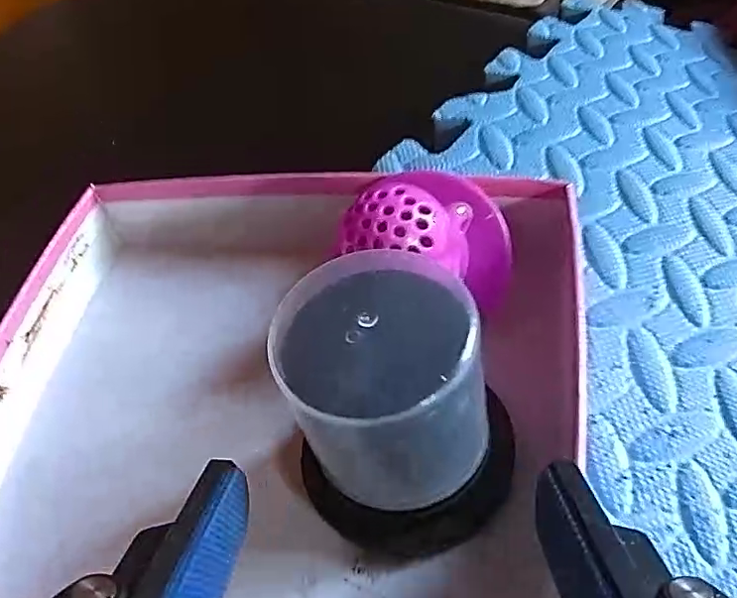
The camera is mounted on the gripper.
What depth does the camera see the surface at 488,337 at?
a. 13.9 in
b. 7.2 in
b. 7.2 in

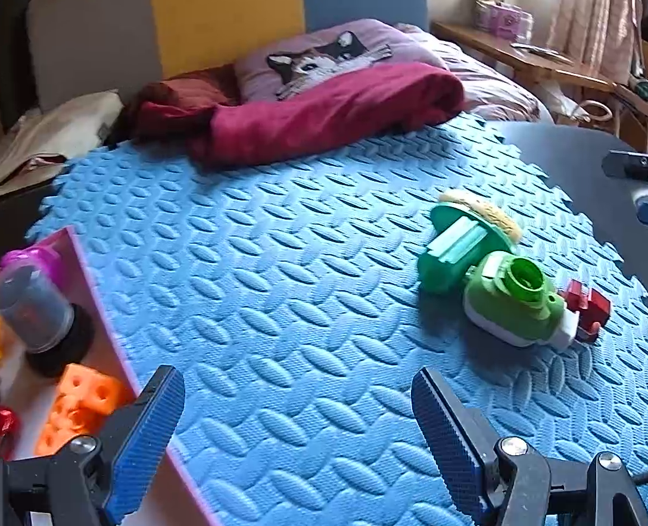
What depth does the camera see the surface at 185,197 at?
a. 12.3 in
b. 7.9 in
a. 12.3 in

